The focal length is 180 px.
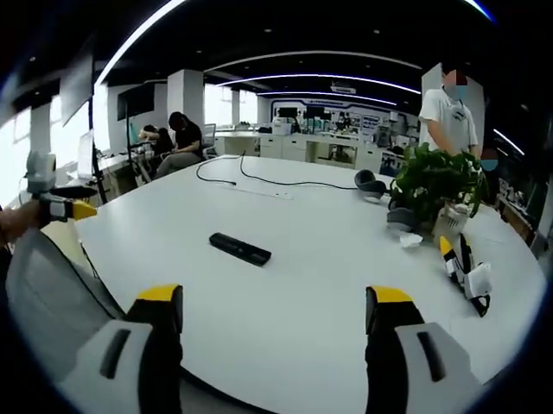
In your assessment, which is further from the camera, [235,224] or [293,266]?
[235,224]

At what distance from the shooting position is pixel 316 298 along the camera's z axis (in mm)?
275

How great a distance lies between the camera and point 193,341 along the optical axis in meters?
0.19

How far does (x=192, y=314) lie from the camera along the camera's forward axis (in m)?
0.23

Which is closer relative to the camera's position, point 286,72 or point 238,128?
point 286,72

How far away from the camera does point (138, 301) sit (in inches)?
2.63

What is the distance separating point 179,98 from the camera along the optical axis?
11.200 ft

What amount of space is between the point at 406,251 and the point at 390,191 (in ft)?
1.03

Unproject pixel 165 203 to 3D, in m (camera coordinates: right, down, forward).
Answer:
(-0.405, -0.011, 0.585)

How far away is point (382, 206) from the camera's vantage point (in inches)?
23.34

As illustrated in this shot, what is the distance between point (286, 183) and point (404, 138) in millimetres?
3065

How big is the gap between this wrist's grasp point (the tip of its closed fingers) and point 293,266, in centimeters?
22.8

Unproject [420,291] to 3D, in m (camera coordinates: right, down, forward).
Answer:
(0.294, 0.173, 0.249)

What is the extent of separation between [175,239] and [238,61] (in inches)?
178.99

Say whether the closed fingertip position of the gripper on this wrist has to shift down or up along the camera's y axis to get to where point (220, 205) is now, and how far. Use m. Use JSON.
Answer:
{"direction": "up", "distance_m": 0.059}

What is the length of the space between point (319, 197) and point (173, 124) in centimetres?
220.0

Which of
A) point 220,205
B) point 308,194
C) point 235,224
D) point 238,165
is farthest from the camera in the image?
point 238,165

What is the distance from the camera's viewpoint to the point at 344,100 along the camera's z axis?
17.448 ft

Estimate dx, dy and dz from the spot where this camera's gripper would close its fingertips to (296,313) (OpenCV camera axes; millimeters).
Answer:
(23, 113, 122)

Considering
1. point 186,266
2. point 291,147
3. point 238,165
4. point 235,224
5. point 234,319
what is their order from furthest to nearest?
1. point 291,147
2. point 238,165
3. point 235,224
4. point 186,266
5. point 234,319

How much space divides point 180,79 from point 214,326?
16.246 feet

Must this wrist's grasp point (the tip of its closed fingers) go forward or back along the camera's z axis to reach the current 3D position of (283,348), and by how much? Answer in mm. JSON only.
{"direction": "forward", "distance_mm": 69}

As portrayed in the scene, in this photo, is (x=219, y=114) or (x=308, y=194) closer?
(x=308, y=194)

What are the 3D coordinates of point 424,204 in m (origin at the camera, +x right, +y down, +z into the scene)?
(0.418, -0.006, 0.382)

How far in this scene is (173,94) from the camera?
3.41 meters

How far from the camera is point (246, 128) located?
5.34m

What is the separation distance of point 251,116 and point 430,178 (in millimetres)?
6993
